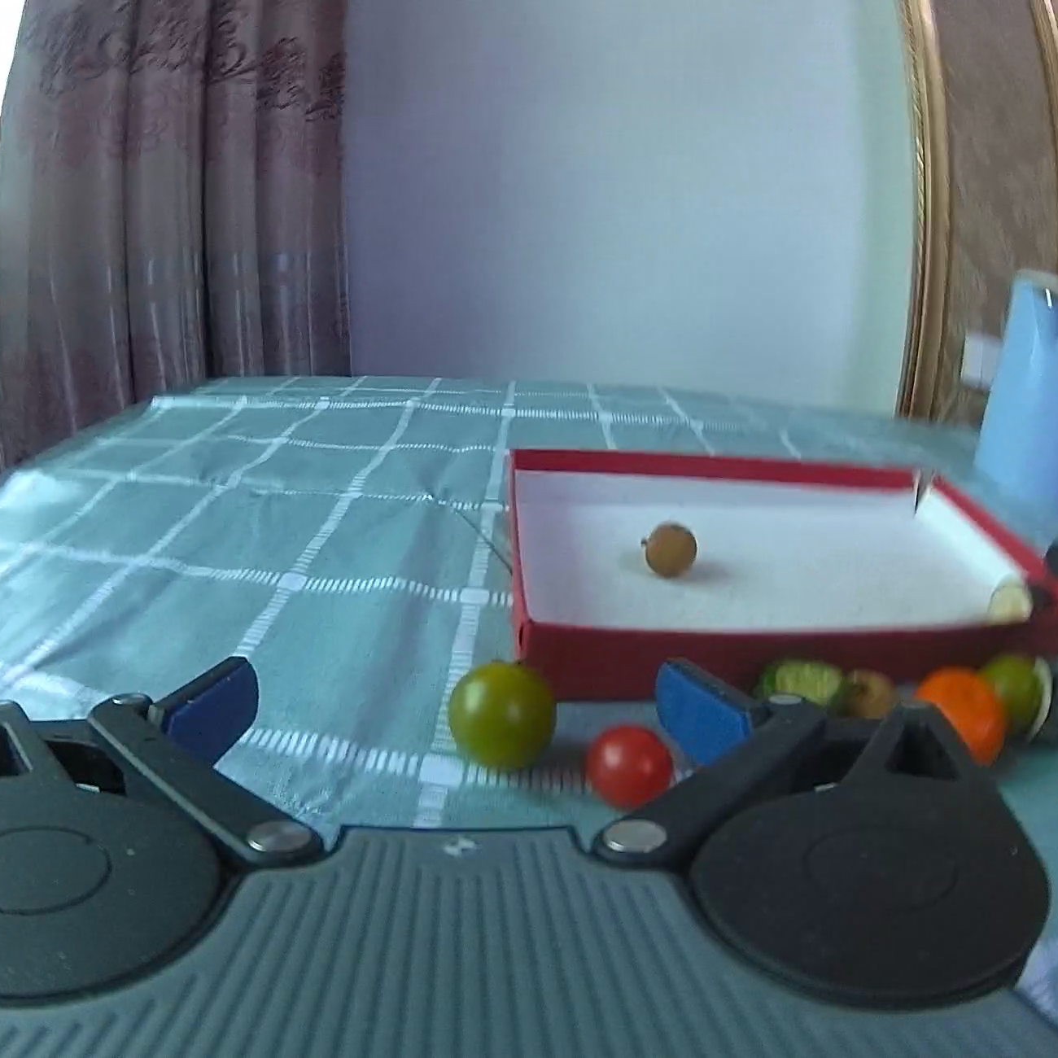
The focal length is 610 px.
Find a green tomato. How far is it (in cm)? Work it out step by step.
Pixel: (500, 706)
Opposite edges: (448, 715), (555, 715)
Span in the image = 555 − 448 = 107 px
Actual span ≈ 3.3 cm
Distance from the camera = focal length × actual span / span in the image = 610 × 3.3 / 107 = 18.8 cm
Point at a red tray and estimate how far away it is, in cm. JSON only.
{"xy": [848, 567], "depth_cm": 29.8}
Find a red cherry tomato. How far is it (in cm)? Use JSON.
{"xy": [631, 766], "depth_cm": 16.1}
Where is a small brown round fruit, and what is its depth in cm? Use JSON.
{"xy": [667, 548], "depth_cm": 28.3}
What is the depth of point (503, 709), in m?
0.175
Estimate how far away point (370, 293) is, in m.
1.337
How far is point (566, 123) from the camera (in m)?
1.043
